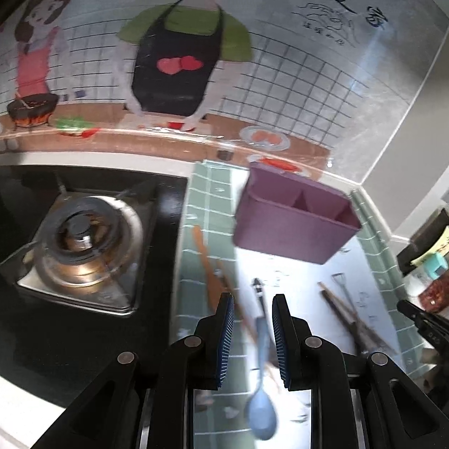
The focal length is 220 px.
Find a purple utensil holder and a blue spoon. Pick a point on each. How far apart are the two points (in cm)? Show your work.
Purple utensil holder: at (287, 215), depth ≈ 29.1 cm
Blue spoon: at (260, 411), depth ≈ 19.9 cm
Gap across the image ≈ 23.3 cm
Depth gap = 29.1 - 19.9 = 9.2 cm
Total distance = √(gap across the image² + depth gap²) = √(23.3² + 9.2²) = 25.1 cm
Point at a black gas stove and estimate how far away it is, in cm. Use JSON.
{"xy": [70, 252], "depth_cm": 20.6}
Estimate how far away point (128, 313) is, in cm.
22.1
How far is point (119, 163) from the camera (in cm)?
38.8
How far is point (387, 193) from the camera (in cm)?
48.3
